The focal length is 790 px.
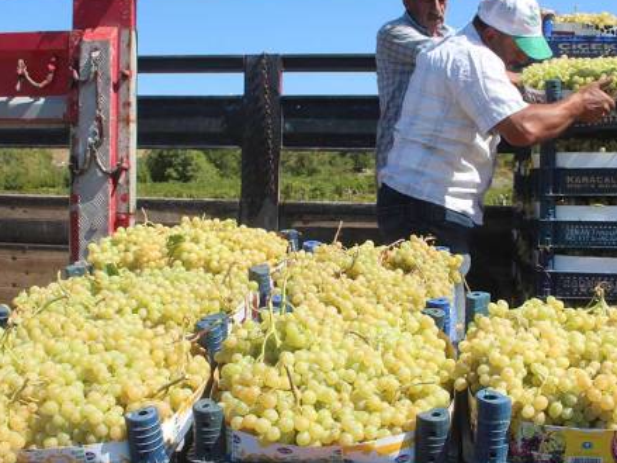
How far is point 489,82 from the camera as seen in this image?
9.42 feet

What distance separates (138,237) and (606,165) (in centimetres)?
216

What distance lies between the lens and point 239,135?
4.85m

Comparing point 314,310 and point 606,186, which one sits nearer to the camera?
point 314,310

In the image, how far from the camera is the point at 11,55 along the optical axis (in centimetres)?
360

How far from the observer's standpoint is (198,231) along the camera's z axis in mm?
2928

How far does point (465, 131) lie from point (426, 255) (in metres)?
0.65

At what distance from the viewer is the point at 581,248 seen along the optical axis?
371 cm

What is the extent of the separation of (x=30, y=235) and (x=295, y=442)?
473 centimetres

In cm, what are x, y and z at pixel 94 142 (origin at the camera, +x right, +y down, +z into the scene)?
(-92, -38, 348)

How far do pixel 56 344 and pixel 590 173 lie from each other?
2708 millimetres

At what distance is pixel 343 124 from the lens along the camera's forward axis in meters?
4.74

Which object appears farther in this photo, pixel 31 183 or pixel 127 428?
pixel 31 183

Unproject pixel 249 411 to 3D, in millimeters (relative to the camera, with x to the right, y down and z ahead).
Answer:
(-116, 355, 1560)

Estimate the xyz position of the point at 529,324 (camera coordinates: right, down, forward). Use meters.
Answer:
(0.56, 0.23, 1.95)

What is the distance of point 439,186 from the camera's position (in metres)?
3.18

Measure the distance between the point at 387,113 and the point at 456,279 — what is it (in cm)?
120

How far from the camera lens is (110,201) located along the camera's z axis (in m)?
3.55

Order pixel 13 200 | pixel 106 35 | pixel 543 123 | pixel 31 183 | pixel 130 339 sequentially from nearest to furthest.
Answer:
pixel 130 339
pixel 543 123
pixel 106 35
pixel 13 200
pixel 31 183

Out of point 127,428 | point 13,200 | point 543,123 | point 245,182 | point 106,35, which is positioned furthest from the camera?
point 13,200

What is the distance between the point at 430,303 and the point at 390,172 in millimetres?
1182

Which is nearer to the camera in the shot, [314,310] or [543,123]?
[314,310]

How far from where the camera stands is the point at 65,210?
574 centimetres
